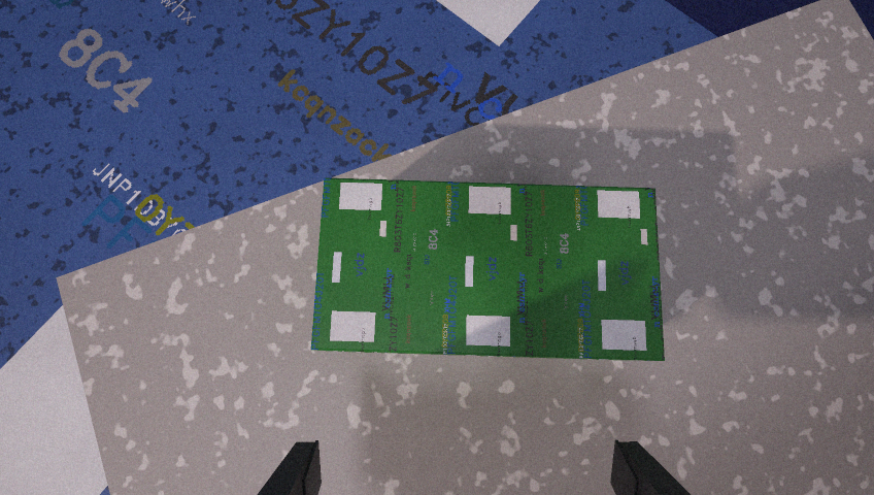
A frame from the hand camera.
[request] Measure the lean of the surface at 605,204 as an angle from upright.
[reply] 90 degrees
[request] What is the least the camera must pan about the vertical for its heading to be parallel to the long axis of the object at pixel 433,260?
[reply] 90 degrees
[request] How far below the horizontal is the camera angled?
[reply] 78 degrees
